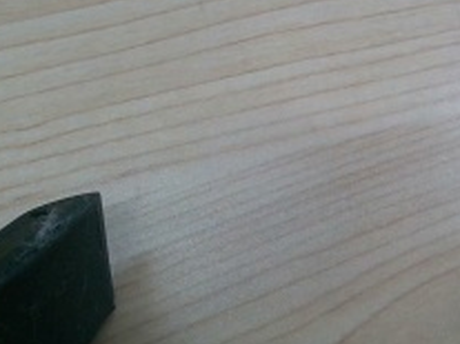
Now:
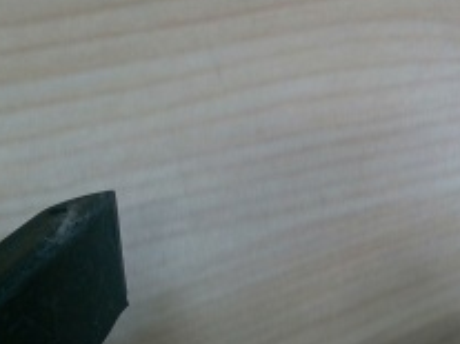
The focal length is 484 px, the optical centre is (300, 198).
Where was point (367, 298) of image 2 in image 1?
[363, 229]
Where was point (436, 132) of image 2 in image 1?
[439, 55]
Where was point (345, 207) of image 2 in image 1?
[338, 135]
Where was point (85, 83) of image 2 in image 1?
[63, 23]
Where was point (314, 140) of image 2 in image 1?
[304, 69]
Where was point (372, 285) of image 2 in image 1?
[368, 215]
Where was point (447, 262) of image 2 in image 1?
[454, 190]
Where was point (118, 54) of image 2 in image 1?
out of view
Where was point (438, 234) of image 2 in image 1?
[443, 160]
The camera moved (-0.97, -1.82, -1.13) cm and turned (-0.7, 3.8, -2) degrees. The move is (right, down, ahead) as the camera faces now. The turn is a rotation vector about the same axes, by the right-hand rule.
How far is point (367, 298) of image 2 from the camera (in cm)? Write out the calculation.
In image 1: (363, 229)
Lens distortion: small
Without the rotation = (363, 229) rotated by (0.7, -3.8, 2) degrees = (330, 224)
Disparity in y = 224 - 298 = -74 px
Pixels from centre = 224 - 198 = 26 px
Depth = (focal length * move down - pixels from centre * move ahead) / disparity = (484 * (-1.82) - 26 * (-1.13)) / (-74) = (-880.88 - (-29.38)) / (-74) = -851.5 / (-74) = 11.5 cm
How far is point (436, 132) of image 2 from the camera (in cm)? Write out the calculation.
In image 1: (439, 55)
Lens distortion: small
Without the rotation = (439, 55) rotated by (0.7, -3.8, 2) degrees = (410, 55)
Disparity in y = 55 - 132 = -77 px
Pixels from centre = 55 - 198 = -143 px
Depth = (focal length * move down - pixels from centre * move ahead) / disparity = (484 * (-1.82) - (-143) * (-1.13)) / (-77) = (-880.88 - 161.59) / (-77) = -1042.47 / (-77) = 13.5 cm
